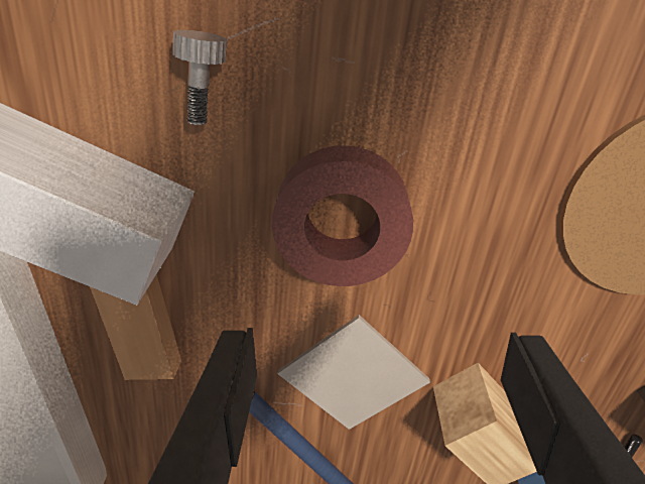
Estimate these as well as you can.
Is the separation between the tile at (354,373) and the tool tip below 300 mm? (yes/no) Yes
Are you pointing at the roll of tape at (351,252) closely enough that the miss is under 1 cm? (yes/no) No
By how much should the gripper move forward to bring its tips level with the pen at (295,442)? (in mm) 102 mm
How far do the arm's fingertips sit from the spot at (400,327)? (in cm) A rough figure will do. 13 cm
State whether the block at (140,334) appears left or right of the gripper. Left
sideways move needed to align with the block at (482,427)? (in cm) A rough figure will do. 6 cm right
